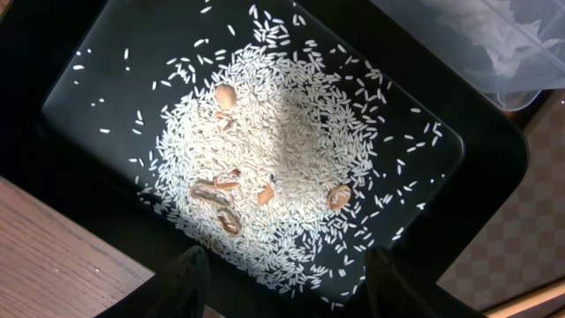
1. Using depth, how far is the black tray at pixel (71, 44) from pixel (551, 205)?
Roughly 33.9 centimeters in a straight line.
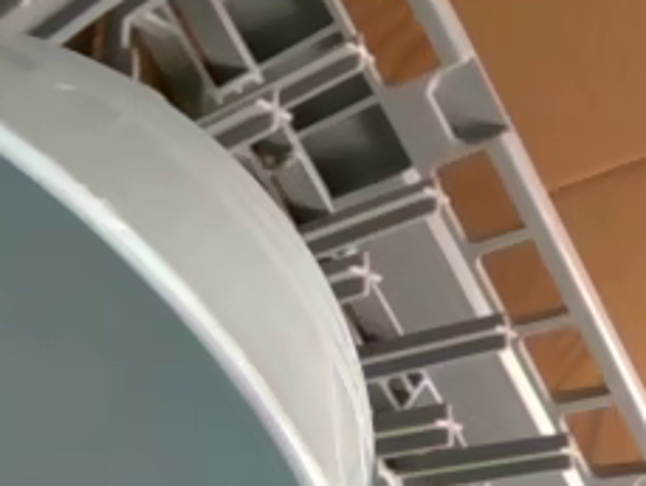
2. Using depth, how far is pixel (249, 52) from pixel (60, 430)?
Roughly 25.7 centimeters in a straight line.
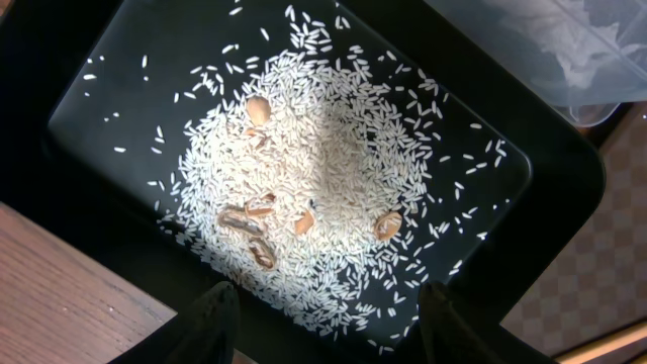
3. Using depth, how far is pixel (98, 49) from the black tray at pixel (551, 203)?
Roughly 26.3 centimeters in a straight line.
